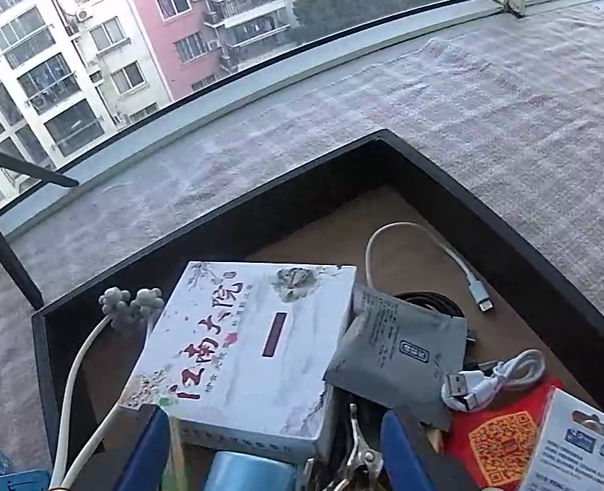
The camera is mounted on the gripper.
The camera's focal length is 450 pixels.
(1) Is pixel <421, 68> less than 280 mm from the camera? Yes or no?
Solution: No.
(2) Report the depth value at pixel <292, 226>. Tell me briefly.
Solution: About 358 mm from the camera.
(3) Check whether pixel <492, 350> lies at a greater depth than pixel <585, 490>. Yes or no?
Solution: Yes.
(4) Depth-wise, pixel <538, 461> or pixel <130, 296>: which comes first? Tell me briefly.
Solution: pixel <538, 461>
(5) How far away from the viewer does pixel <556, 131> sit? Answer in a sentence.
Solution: I'd say 398 mm.
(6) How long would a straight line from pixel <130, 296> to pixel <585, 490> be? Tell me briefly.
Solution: Close to 321 mm.
